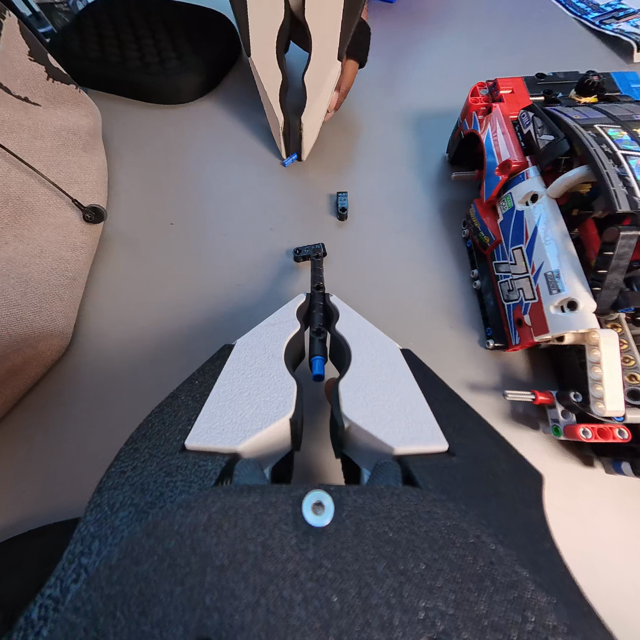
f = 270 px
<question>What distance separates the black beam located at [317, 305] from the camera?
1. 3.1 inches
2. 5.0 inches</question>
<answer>2.</answer>
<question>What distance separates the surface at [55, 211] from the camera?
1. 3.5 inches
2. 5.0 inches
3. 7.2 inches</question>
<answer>3.</answer>
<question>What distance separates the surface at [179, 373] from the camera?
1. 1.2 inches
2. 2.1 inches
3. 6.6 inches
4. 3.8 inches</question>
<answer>3.</answer>
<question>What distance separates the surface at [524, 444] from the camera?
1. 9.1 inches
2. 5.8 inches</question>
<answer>2.</answer>
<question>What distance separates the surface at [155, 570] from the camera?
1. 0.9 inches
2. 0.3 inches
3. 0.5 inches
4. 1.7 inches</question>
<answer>4.</answer>
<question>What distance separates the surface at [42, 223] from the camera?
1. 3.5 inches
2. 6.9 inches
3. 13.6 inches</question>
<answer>2.</answer>
